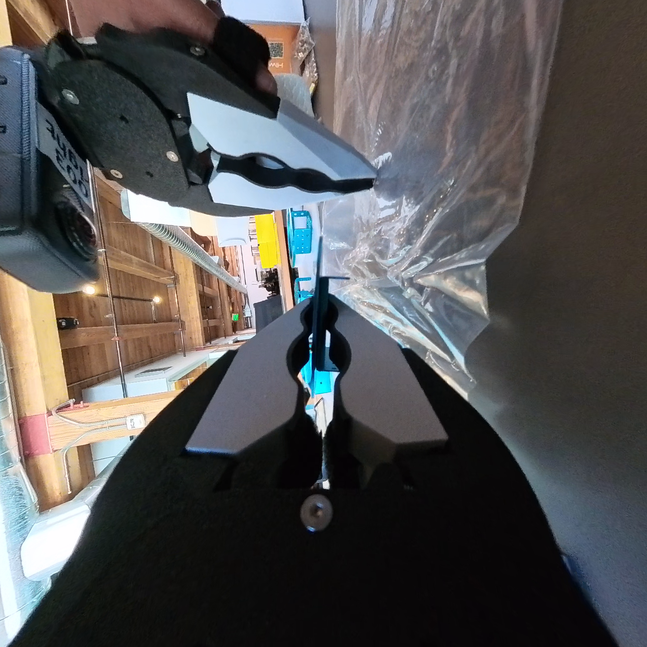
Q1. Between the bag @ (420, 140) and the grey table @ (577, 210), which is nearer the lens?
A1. the grey table

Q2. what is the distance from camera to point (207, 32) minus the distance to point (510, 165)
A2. 1.9 inches

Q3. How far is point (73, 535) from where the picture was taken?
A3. 81.9 inches

